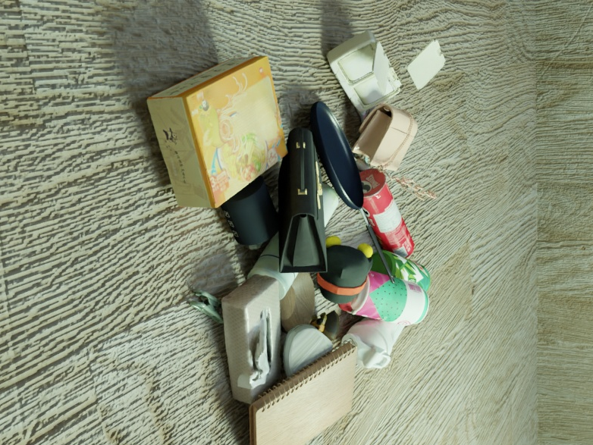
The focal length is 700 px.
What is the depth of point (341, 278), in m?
1.216
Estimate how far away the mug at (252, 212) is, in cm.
101.6
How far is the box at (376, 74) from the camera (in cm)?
125.5
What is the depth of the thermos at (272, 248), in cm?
113.0
